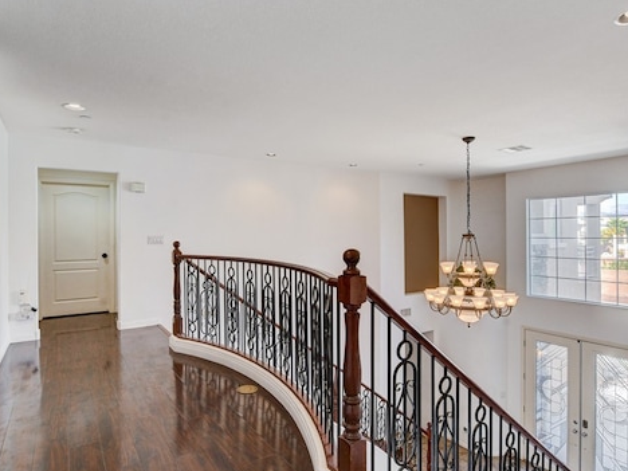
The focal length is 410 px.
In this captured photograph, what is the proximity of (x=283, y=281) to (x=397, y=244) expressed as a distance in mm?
4992

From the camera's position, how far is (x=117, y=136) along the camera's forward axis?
491cm

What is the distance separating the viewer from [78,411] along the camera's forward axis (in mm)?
2921

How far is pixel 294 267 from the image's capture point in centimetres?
286

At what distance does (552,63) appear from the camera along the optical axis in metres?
2.87

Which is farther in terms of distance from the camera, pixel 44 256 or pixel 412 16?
pixel 44 256

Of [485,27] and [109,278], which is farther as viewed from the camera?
[109,278]

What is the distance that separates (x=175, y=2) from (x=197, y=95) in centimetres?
144

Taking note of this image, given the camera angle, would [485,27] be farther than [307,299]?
No

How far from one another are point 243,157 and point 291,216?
1.26 meters

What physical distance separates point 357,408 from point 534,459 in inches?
95.7

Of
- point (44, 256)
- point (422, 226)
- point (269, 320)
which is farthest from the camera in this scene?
point (422, 226)

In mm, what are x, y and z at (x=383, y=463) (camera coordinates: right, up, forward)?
(477, -1579, 2851)

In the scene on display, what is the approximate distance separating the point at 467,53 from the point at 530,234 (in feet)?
18.0

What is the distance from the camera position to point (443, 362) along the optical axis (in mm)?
2113

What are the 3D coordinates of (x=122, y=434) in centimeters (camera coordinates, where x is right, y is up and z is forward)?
(-122, -127, 260)

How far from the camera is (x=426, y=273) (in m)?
8.92

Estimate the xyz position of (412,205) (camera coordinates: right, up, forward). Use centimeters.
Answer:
(209, 62, 883)

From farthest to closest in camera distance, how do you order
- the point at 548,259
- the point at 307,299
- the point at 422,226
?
the point at 422,226
the point at 548,259
the point at 307,299

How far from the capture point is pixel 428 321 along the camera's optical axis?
8348 mm

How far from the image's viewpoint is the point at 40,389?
10.9 ft

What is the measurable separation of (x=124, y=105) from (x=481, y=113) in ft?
10.9

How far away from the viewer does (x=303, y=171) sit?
695 centimetres
